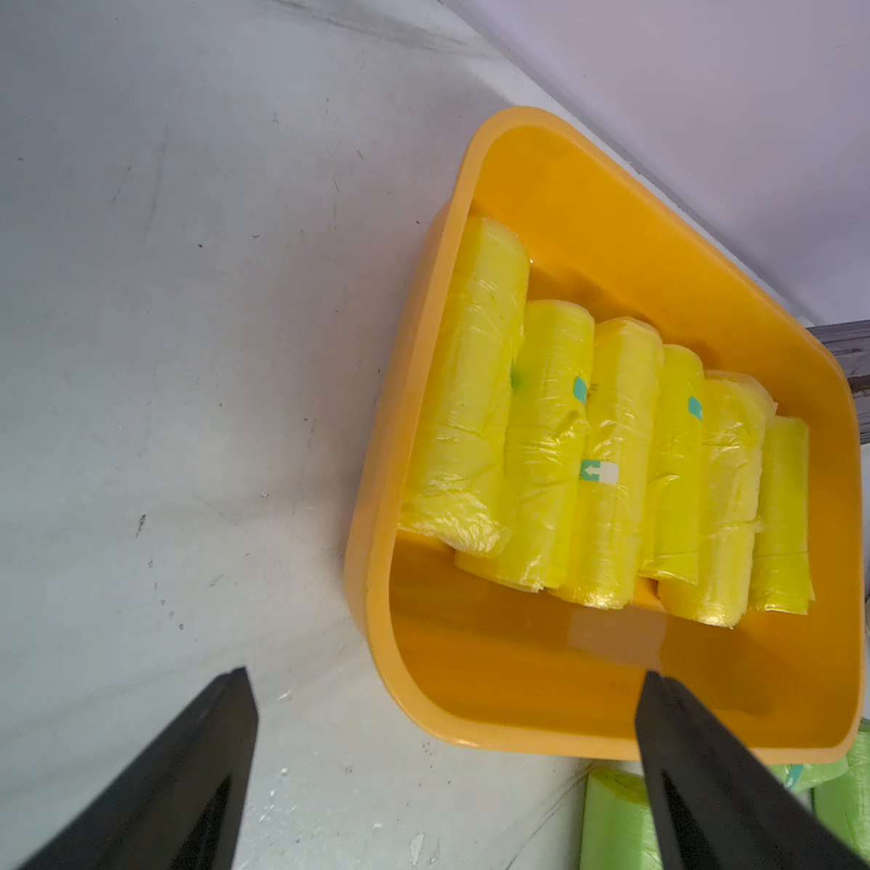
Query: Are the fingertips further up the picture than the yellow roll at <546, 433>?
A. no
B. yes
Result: A.
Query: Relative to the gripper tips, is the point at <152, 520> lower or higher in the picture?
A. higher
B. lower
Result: A.
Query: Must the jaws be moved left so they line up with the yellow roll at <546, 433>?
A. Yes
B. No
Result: B.
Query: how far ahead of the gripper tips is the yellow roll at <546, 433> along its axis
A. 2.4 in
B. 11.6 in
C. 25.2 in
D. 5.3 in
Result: D.
